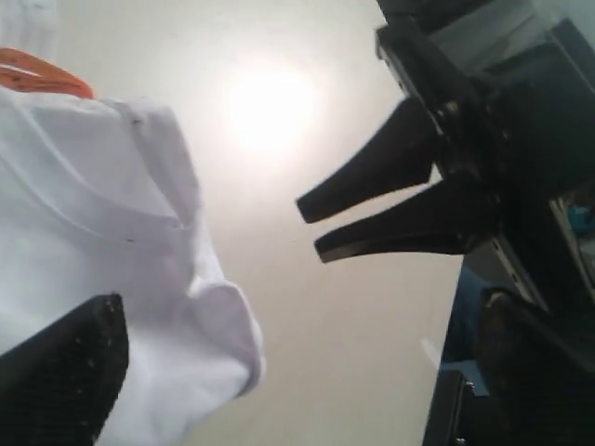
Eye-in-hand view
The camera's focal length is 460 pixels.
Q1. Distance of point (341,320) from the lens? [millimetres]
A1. about 409 mm

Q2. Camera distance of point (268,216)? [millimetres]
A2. about 368 mm

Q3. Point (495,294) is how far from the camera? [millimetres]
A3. about 110 mm

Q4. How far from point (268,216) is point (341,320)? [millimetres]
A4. about 120 mm

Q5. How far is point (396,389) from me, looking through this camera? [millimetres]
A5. about 448 mm

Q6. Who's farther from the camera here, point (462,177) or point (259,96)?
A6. point (259,96)

